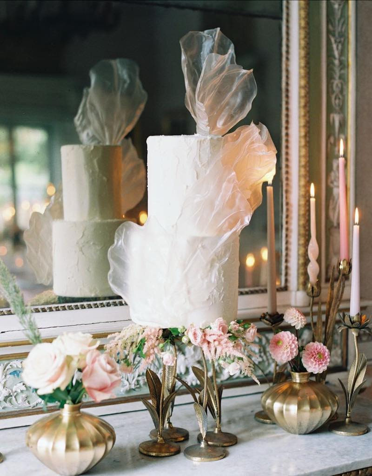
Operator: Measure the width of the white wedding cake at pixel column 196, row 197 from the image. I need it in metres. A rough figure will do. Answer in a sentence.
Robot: I'd put it at 0.2 metres.
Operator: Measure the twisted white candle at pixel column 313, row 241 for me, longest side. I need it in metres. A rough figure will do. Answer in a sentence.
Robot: My estimate is 0.2 metres.
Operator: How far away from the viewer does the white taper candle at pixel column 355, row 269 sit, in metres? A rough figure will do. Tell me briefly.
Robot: 1.9 metres or so.
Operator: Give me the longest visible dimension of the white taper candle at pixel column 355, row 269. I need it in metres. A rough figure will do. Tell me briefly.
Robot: Around 0.2 metres, longest side.
